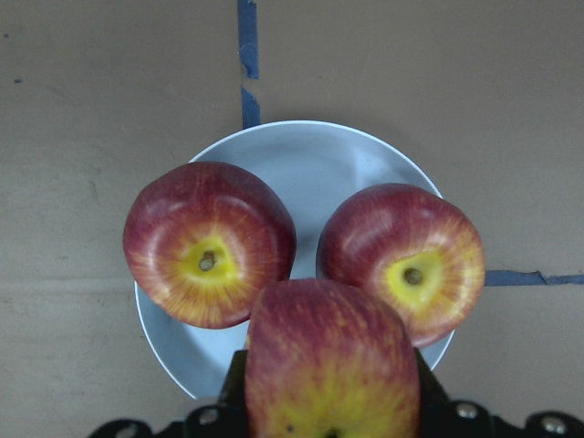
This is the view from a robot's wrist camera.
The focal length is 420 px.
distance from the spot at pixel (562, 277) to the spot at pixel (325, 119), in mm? Roughly 172 millimeters
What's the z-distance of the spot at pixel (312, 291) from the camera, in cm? Roughly 13.7 centimeters
